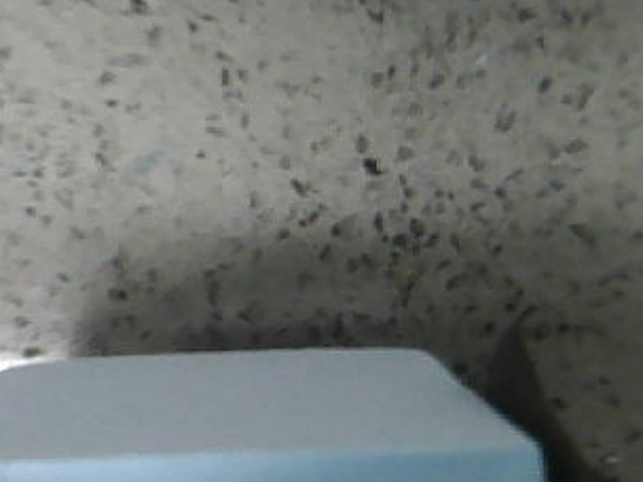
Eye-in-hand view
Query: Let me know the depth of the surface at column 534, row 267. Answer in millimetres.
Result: around 162 mm
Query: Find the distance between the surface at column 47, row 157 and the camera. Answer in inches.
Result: around 6.3 in
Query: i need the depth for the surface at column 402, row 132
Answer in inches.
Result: around 6.4 in
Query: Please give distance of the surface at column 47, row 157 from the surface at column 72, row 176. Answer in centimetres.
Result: around 0.5 cm
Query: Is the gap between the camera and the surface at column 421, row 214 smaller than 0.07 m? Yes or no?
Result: no
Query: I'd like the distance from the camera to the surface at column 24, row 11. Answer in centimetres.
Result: around 16.1 cm
